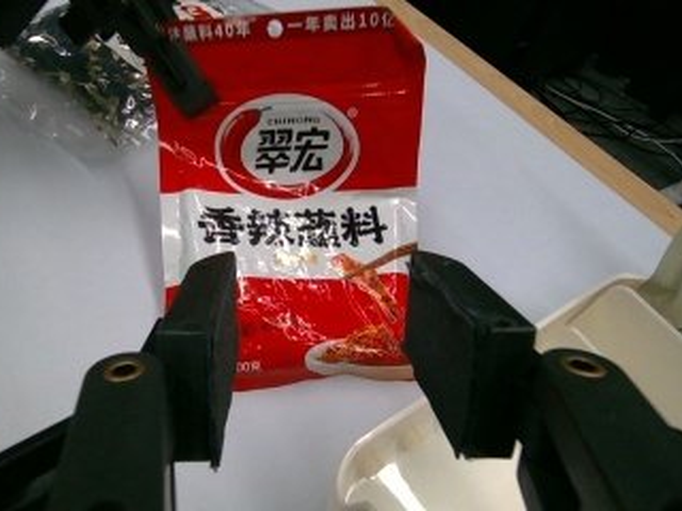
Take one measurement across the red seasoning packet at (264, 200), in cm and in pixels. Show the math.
Actual span ≈ 14.6 cm
Edge pixels: (162, 206), (413, 192)
Span in the image = sqrt((413 - 162)^2 + (206 - 192)^2) = 251 px
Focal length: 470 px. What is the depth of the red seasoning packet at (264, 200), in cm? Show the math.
Distance from the camera = focal length * actual span / span in the image = 470 * 14.6 / 251 = 27.3 cm
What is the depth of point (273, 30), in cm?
23.2
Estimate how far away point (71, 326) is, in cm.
25.3
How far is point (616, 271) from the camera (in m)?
0.33
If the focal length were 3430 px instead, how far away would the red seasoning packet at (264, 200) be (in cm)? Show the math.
Distance from the camera = focal length * actual span / span in the image = 3430 * 14.6 / 251 = 199.5 cm
